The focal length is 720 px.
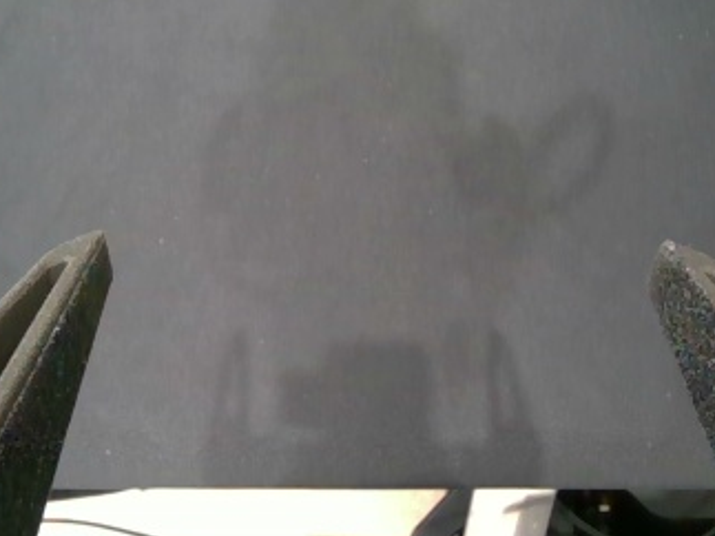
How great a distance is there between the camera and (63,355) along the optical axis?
100 millimetres

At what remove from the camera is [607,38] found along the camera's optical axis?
301mm

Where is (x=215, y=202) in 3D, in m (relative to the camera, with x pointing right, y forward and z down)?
(-0.060, 0.299, -0.027)

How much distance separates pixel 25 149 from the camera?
11.84 inches

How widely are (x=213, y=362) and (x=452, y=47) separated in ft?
0.538

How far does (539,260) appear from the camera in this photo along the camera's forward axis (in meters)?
0.297

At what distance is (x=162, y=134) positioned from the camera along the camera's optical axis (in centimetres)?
30.1

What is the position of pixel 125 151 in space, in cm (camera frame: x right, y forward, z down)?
(-9.9, 30.1, -4.9)

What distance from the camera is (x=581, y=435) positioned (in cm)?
29.2

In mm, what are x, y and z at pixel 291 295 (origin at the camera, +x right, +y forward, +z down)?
(-28, 297, 12)

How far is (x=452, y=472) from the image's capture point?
29.2 cm

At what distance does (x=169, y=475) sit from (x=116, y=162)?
0.133 meters

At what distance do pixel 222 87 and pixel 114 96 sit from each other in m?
0.047

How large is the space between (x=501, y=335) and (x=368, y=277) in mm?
59

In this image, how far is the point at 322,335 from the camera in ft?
0.969

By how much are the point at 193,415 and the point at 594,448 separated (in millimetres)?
163

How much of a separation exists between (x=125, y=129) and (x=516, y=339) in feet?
0.608

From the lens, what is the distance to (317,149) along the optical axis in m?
0.300
